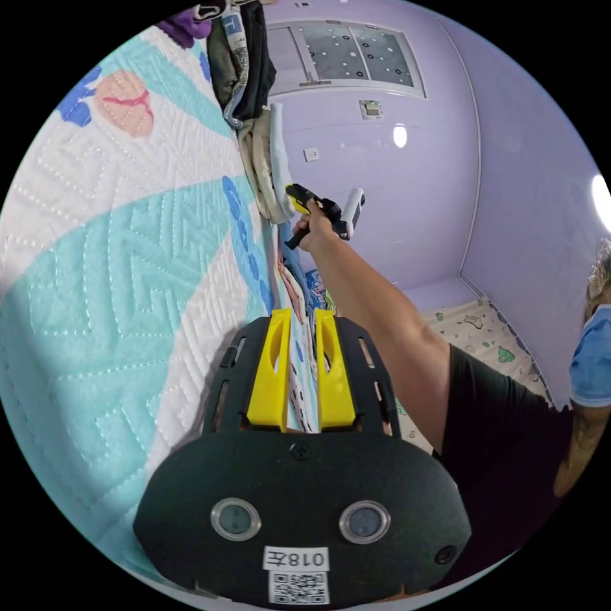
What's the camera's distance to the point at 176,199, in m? 0.102
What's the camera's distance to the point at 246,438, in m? 0.048
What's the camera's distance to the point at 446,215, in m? 1.605
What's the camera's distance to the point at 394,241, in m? 1.819
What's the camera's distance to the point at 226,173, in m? 0.237
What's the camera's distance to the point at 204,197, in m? 0.154
